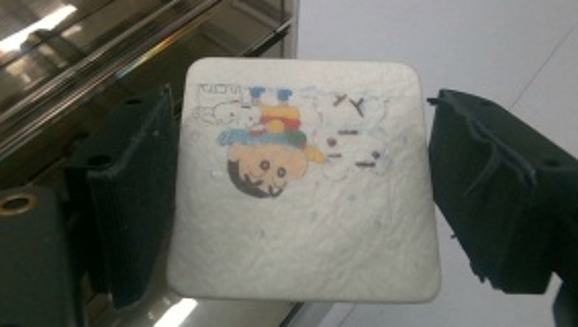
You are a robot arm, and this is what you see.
How distant is the white square coaster at <305, 215> from pixel <162, 107>?
A. 1.8 centimeters B. 3.6 centimeters
B. 3.6 centimeters
Tell me the distance from the camera to the white square coaster at <305, 215>.
A. 17.8 centimeters B. 6.1 centimeters C. 8.8 centimeters D. 12.5 centimeters
C. 8.8 centimeters
Measure pixel <574, 297> to pixel <70, 209>, straight line.
A. 8.0 centimeters B. 4.4 centimeters
A. 8.0 centimeters
